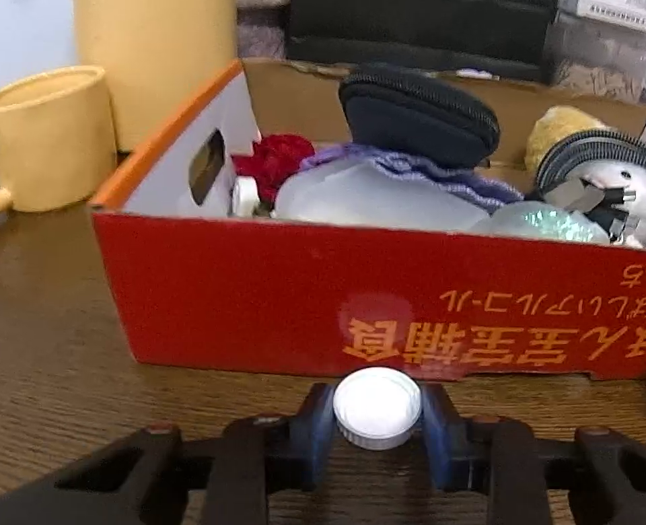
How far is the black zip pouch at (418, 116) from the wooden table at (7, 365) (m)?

Estimated: 0.207 meters.

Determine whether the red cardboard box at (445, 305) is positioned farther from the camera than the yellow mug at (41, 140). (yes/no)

No

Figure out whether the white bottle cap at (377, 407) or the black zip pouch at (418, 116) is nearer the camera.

The white bottle cap is in front.

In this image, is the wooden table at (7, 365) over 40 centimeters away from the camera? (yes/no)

No

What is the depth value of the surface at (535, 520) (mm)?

I'd estimate 61 millimeters.

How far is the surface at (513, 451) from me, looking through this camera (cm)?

8.4 centimeters.

